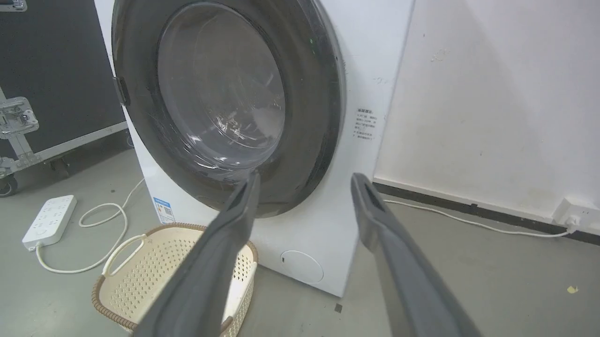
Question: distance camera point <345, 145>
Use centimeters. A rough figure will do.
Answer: About 37 centimetres from the camera.

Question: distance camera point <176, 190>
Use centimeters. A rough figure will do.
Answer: About 62 centimetres from the camera.

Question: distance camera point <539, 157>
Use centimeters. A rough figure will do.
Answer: About 71 centimetres from the camera.

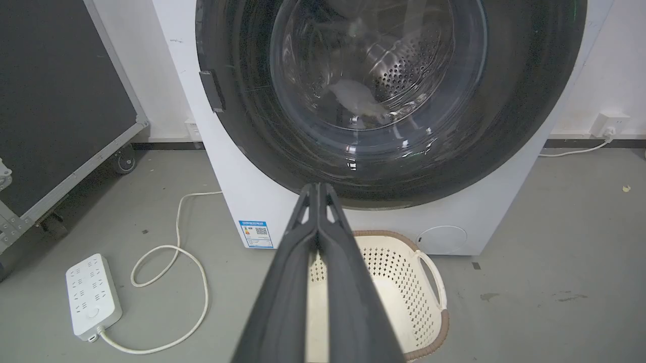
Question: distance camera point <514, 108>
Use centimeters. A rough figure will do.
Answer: About 33 centimetres from the camera.

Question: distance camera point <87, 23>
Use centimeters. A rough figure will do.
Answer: About 80 centimetres from the camera.

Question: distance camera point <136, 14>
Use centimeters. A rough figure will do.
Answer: About 83 centimetres from the camera.

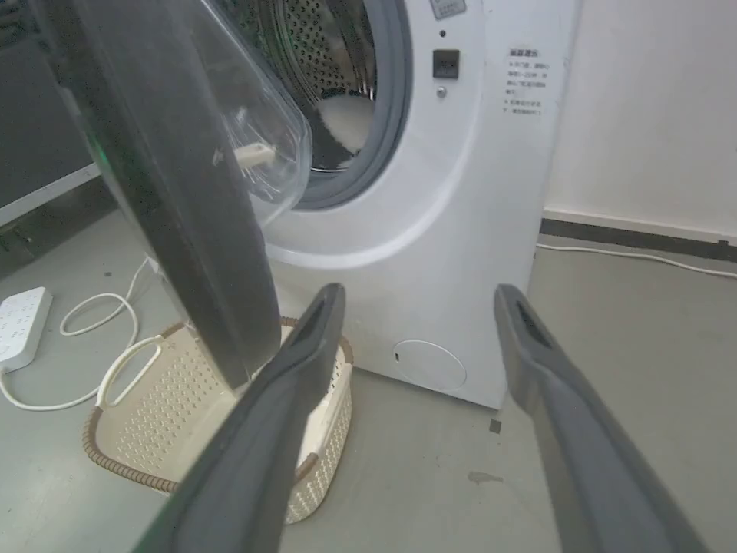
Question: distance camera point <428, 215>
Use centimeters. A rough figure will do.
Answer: About 39 centimetres from the camera.

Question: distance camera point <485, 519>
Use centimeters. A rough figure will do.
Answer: About 46 centimetres from the camera.

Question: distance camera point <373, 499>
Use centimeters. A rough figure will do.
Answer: About 50 centimetres from the camera.

